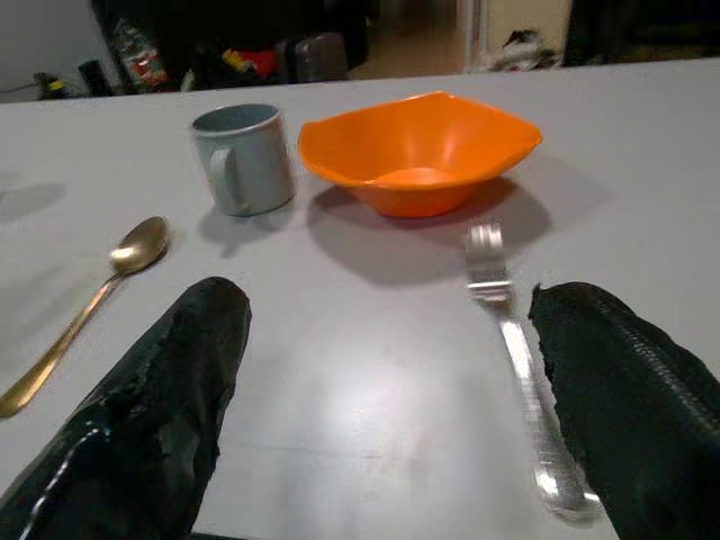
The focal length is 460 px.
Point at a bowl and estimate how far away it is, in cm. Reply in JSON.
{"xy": [411, 156], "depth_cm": 43.4}
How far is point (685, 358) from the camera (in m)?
0.067
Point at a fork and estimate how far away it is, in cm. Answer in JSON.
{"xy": [564, 489], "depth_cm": 19.0}
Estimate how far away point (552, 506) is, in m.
0.185
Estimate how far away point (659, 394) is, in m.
0.064
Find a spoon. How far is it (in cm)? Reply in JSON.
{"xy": [143, 246], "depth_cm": 36.3}
